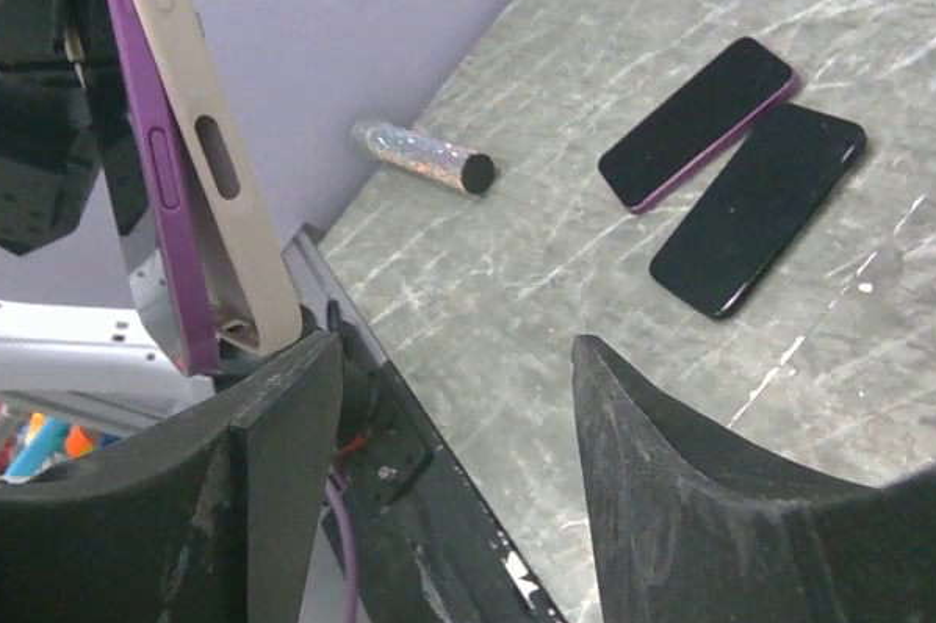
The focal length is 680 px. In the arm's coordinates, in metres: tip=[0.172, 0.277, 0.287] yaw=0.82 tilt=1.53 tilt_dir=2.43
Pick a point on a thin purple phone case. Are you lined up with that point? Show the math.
Thin purple phone case: at (147, 99)
Where the gripper would land if it went straight down: (833, 573)
Offset right in the picture ≈ -0.026 m
Offset up in the picture ≈ 0.036 m
Picture right, in the arm's axes = (cos(yaw), sin(yaw)) = (cos(0.82), sin(0.82)) = (0.682, 0.731)
Picture up, in the arm's axes = (-sin(yaw), cos(yaw)) = (-0.731, 0.682)
Move = offset right × picture right + offset up × picture up = -0.026 × (0.682, 0.731) + 0.036 × (-0.731, 0.682) = (-0.044, 0.006) m
New position = tip + move = (0.172, 0.277) + (-0.044, 0.006) = (0.128, 0.283) m
Length of the move = √((-0.044)² + 0.006²) = 0.044 m
Lined up (within 0.02 m)? 0.044 ≥ 0.02, so no
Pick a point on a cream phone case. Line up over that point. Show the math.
Cream phone case: at (254, 293)
Where the gripper would land if it went straight down: (833, 573)
Offset right in the picture ≈ -0.038 m
Offset up in the picture ≈ 0.014 m
Picture right, in the arm's axes = (cos(yaw), sin(yaw)) = (cos(0.82), sin(0.82)) = (0.682, 0.731)
Picture up, in the arm's axes = (-sin(yaw), cos(yaw)) = (-0.731, 0.682)
Move = offset right × picture right + offset up × picture up = -0.038 × (0.682, 0.731) + 0.014 × (-0.731, 0.682) = (-0.036, -0.018) m
New position = tip + move = (0.172, 0.277) + (-0.036, -0.018) = (0.136, 0.259) m
Length of the move = √((-0.036)² + (-0.018)²) = 0.040 m
Already lined up (within 0.02 m)? 0.040 ≥ 0.02, so no
